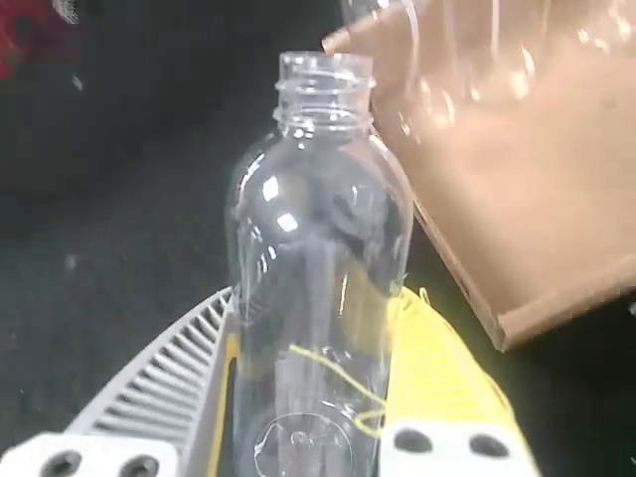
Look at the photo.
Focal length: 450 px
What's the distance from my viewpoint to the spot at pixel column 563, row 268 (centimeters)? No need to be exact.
20 centimeters
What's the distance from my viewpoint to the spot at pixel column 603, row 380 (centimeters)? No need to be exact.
18 centimeters
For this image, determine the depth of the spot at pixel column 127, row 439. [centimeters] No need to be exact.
7 centimeters
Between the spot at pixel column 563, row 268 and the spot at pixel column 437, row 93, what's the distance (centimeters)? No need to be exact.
11 centimeters
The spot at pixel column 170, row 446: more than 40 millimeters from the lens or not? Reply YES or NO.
YES
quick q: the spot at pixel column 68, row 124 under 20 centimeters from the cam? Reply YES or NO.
NO
